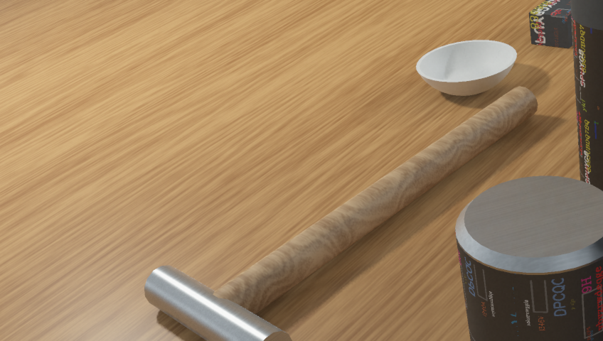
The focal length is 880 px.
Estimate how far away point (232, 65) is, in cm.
89.4
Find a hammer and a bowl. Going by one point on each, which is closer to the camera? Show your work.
Hammer: at (328, 234), depth ~ 54.8 cm
Bowl: at (466, 66), depth ~ 76.1 cm
Depths: 54.8 < 76.1
Answer: hammer
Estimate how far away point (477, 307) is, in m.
0.353
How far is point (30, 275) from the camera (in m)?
0.619
